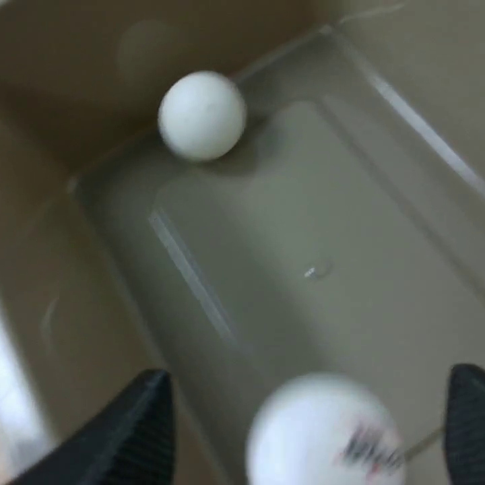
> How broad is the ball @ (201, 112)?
0.04 metres or so.
